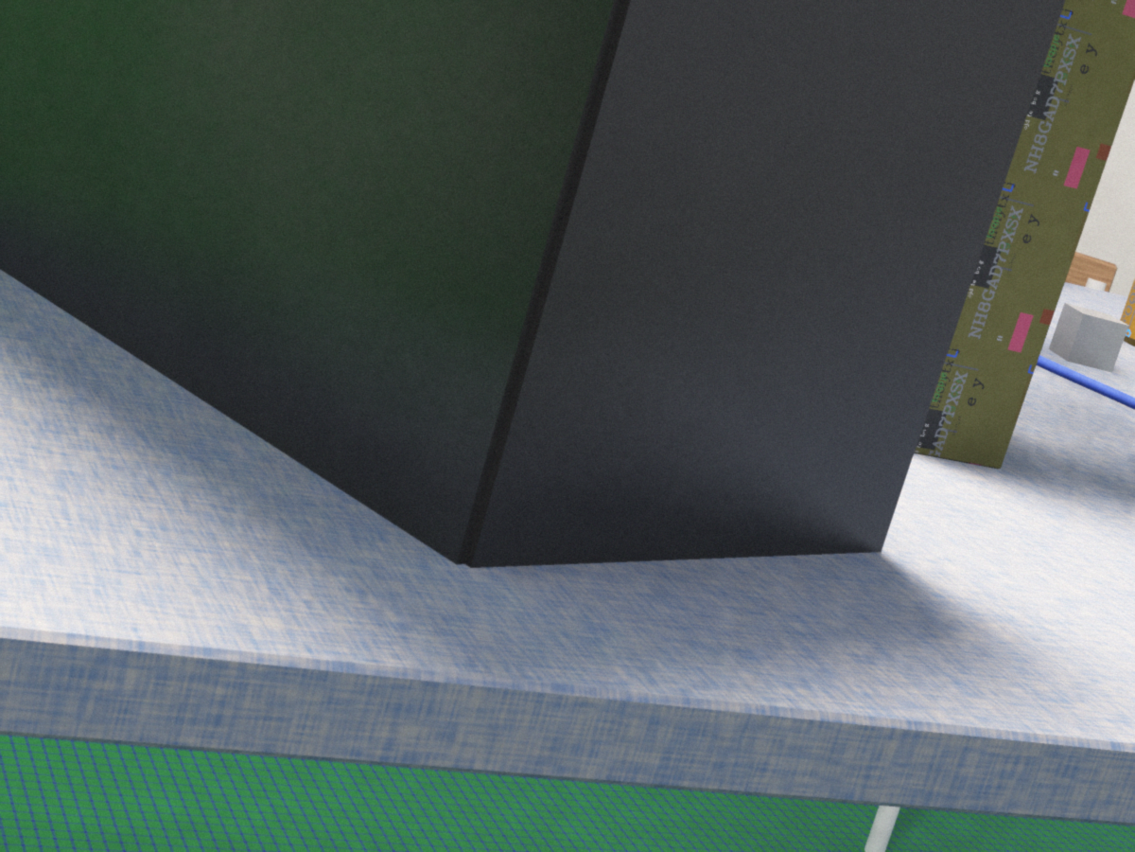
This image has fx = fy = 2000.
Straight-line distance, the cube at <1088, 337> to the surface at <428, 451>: 838 mm.
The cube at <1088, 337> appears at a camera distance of 1339 mm.
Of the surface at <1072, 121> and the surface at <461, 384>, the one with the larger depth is the surface at <1072, 121>.
